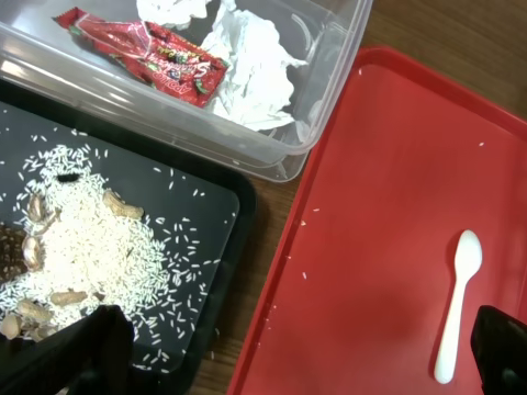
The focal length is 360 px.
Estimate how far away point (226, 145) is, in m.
0.31
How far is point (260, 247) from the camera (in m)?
0.33
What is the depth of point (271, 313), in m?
0.32
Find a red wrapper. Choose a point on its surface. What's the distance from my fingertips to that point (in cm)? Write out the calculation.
Where the fingertips would meet: at (299, 324), depth ≈ 9.5 cm
Red wrapper: at (161, 58), depth ≈ 30.0 cm
Forward = object depth - fingertip depth = 30.0 - 9.5 = 20.5 cm
Right of the fingertips ≈ -11.8 cm
Down from the fingertips ≈ -15.2 cm
Total distance = √(forward² + right² + down²) = √(20.5² + (-11.8)² + (-15.2)²) = 28.1 cm
